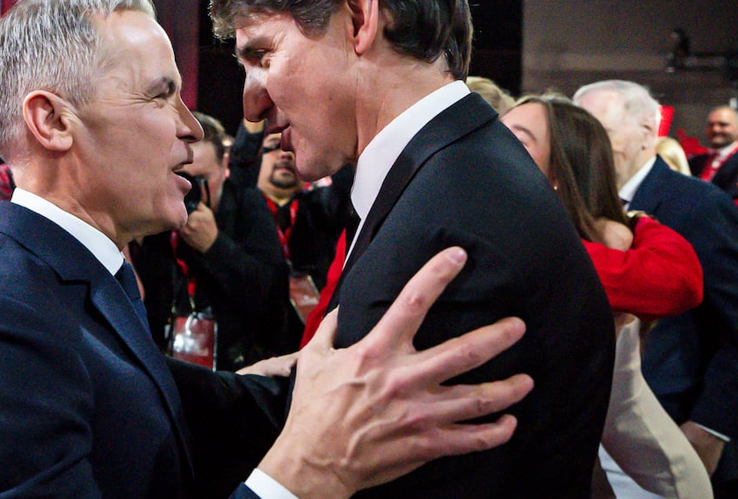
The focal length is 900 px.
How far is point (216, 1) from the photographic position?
1163mm

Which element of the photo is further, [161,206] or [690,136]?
[690,136]

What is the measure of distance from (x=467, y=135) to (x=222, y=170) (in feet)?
7.53

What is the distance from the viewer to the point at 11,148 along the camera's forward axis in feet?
3.46

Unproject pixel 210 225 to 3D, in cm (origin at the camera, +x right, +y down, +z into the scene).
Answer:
(-51, -8, 284)

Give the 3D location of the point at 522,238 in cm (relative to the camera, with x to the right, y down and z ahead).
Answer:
(14, -1, 89)

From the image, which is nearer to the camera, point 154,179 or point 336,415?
point 336,415

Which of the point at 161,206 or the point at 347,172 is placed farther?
the point at 347,172

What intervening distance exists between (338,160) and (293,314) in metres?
2.42

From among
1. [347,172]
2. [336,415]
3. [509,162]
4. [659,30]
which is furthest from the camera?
[659,30]

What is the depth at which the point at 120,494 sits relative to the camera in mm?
864

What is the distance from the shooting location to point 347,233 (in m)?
1.73

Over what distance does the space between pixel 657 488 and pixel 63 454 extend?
1610 millimetres

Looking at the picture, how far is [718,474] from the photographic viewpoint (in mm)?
3131

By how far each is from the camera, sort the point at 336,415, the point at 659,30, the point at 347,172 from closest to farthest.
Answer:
the point at 336,415 < the point at 347,172 < the point at 659,30

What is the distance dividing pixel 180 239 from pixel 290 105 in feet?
6.05

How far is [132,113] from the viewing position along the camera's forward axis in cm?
106

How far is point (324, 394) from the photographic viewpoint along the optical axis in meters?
0.76

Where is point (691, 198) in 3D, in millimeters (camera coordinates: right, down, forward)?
(1051, -163, 3151)

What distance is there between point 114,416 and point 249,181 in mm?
2479

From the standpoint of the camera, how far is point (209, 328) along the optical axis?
100 inches

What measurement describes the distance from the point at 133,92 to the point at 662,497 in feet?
4.99

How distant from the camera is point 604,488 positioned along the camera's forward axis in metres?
2.09
